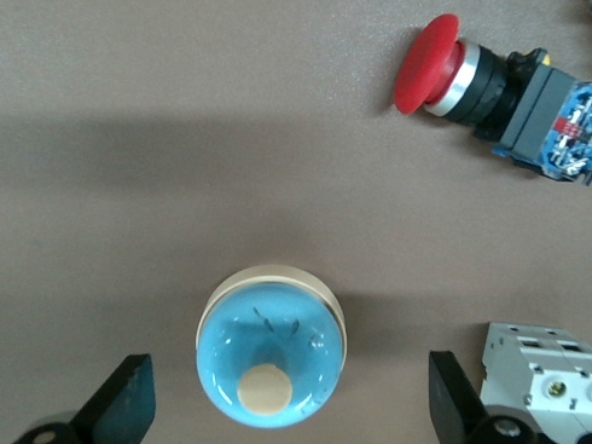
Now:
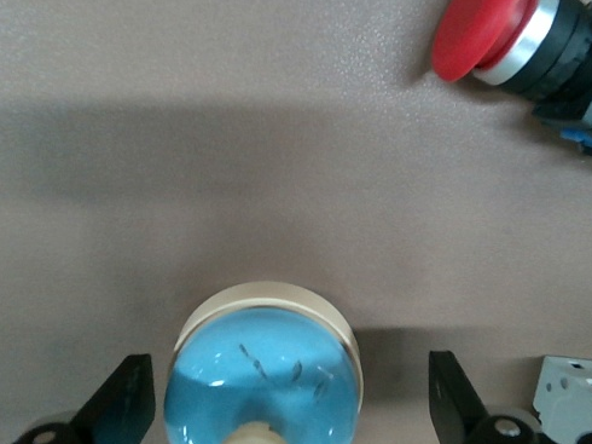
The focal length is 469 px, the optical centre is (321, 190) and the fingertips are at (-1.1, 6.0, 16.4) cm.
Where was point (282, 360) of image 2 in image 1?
[284, 320]
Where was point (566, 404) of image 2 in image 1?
[502, 357]
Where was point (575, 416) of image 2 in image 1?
[508, 366]
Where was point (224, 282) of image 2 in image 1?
[239, 264]
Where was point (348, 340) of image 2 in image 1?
[334, 307]
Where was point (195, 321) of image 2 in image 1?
[219, 293]
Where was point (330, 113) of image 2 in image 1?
[319, 136]
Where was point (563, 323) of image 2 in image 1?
[503, 296]
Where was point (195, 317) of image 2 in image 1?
[218, 291]
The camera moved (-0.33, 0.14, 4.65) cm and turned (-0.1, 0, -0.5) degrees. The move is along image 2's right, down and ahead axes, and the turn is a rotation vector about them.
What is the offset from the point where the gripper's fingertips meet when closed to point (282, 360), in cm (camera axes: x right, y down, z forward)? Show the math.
Match in image 1: (284, 320)
Lens distortion: small
Corrected for the turn = (284, 320) rotated by (0.1, 0, 0.5) degrees = (283, 319)
Parallax in y = 319 - 360 = -41 px
Pixels from centre = 319 - 190 = 129 px
Depth = (focal length × move down - pixels from centre × move ahead) / parallax = (469 × 0.14 - 129 × 4.65) / (-41) = (65.66 - 599.85) / (-41) = -534.19 / (-41) = 13.0 cm
Right of the camera = (x - centre x) × depth / focal length = (282 - 321) × 13.0 / 469 = -1.1 cm
Down from the camera = (y - centre y) × depth / focal length = (360 - 190) × 13.0 / 469 = 4.7 cm
From the fingertips = (right, down, depth) - fingertips = (-1.1, 4.7, 13.0) - (-1.1, 6.0, 16.4) = (0.0, -1.3, -3.4) cm
Is that point where the fingertips would close? maybe
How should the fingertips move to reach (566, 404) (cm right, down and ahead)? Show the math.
Match in image 1: (502, 357)
Lens distortion: small
Corrected for the turn = (502, 357) rotated by (0.1, 0, 0.5) degrees = (500, 358)
Parallax in x = 500 - 566 = -66 px
Pixels from centre = 500 - 321 = 179 px
Depth = (focal length × move right - pixels from centre × move ahead) / parallax = (469 × (-0.33) - 179 × 4.65) / (-66) = (-154.77 - 832.35) / (-66) = -987.12 / (-66) = 15.0 cm
Right of the camera = (x - centre x) × depth / focal length = (566 - 321) × 15.0 / 469 = 7.8 cm
Down from the camera = (y - centre y) × depth / focal length = (404 - 190) × 15.0 / 469 = 6.8 cm
From the fingertips = (right, down, depth) - fingertips = (7.8, 6.8, 15.0) - (-1.1, 6.0, 16.4) = (8.9, 0.8, -1.4) cm
Is that point where the fingertips would close? no
